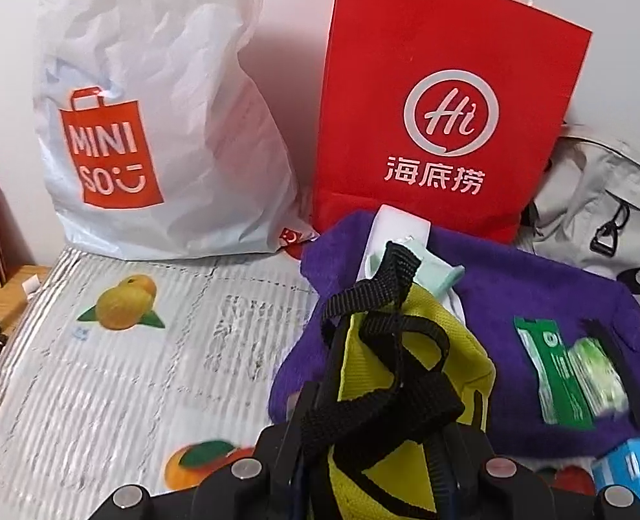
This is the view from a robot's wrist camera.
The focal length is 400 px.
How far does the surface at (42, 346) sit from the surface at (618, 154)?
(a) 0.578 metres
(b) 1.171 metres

a

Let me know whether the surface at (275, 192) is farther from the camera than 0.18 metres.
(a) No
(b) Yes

b

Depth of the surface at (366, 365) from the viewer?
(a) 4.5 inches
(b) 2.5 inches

a

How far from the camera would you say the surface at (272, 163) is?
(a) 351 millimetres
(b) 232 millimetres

a

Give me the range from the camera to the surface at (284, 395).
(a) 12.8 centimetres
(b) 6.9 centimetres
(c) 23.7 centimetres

c

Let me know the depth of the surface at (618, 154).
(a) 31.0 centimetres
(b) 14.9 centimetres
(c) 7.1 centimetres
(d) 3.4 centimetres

a

